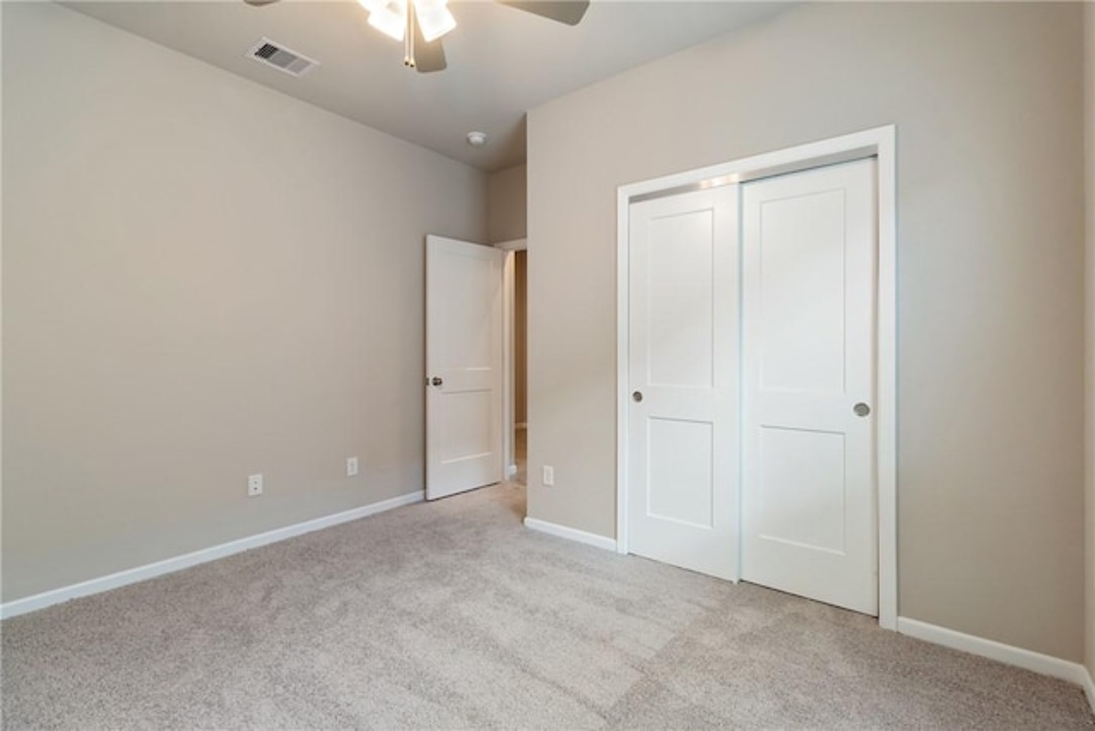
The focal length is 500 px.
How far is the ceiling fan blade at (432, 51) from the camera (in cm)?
203.7
